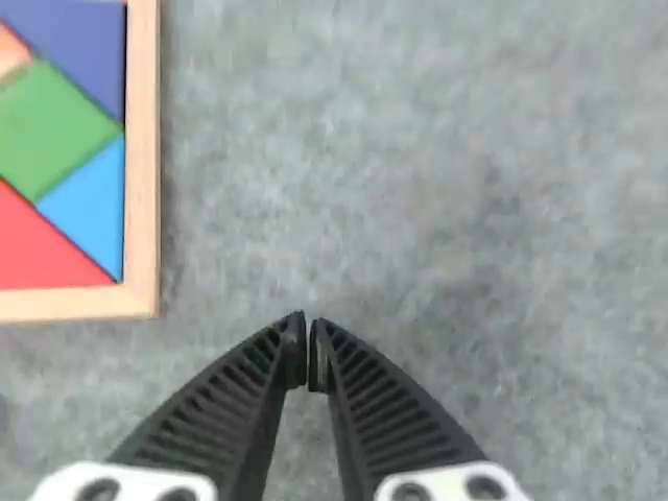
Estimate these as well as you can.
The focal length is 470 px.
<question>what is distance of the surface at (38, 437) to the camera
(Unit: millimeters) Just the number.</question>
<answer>142</answer>
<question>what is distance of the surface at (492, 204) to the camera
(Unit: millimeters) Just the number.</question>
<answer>189</answer>
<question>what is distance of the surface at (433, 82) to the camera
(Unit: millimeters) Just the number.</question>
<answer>200</answer>
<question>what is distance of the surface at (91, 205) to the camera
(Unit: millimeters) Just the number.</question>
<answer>157</answer>
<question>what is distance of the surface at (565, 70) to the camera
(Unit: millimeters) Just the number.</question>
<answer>212</answer>
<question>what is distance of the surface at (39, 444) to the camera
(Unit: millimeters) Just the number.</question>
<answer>141</answer>
